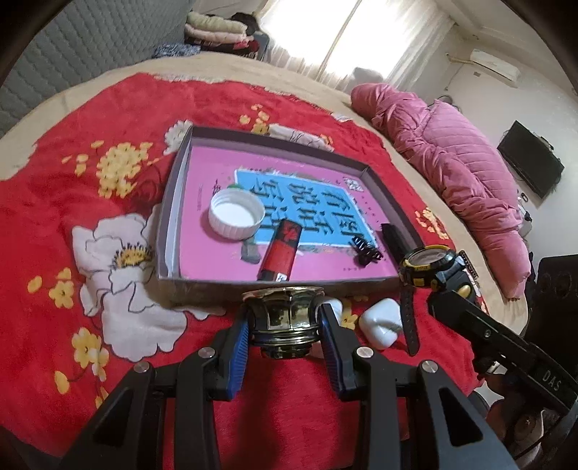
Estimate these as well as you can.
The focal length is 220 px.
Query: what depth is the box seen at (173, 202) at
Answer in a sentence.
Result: From the lens, the box seen at (173, 202) is about 17.5 cm away.
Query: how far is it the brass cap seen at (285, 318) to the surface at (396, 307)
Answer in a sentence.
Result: The brass cap seen at (285, 318) and the surface at (396, 307) sit about 16.5 cm from each other.
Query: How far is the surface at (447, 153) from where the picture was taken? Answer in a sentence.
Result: The distance from the camera to the surface at (447, 153) comes out to 63.4 cm.
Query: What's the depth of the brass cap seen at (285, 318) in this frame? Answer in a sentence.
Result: From where the picture was taken, the brass cap seen at (285, 318) is about 9.8 cm away.
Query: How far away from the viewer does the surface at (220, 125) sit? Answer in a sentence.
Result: The image puts the surface at (220, 125) at a depth of 32.0 cm.
